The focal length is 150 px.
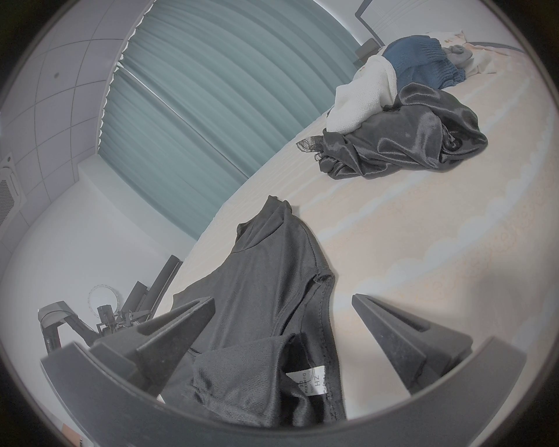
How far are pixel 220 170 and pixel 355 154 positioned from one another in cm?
169.7

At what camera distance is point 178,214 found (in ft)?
6.932

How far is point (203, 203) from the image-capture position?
1942 mm

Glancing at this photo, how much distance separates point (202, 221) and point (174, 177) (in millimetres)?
767

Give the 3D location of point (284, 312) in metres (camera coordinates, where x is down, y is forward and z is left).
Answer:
(0.083, 0.128, -0.006)

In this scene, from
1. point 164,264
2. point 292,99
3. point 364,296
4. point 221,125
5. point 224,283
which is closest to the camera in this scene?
point 364,296

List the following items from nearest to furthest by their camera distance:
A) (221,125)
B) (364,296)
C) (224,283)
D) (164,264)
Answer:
(364,296)
(224,283)
(221,125)
(164,264)

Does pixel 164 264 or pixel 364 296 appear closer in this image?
pixel 364 296

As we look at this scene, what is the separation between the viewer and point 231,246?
383 mm

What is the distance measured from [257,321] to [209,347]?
0.350 feet

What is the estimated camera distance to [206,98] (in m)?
1.113

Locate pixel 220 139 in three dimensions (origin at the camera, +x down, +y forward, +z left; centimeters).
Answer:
(-86.6, 137.8, 60.3)

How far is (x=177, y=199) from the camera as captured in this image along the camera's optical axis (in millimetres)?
1921

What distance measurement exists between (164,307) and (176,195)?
1766mm

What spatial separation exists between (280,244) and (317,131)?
0.580m

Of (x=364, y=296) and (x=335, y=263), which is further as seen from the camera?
(x=335, y=263)

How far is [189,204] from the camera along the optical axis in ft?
6.456

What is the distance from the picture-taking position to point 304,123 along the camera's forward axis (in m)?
1.221

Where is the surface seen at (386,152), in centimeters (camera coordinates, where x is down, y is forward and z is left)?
(-7.7, 13.4, -11.8)

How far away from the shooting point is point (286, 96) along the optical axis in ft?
3.554

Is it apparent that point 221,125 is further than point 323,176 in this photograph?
Yes

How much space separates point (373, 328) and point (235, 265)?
0.248 meters

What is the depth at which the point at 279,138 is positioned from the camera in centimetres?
133.3
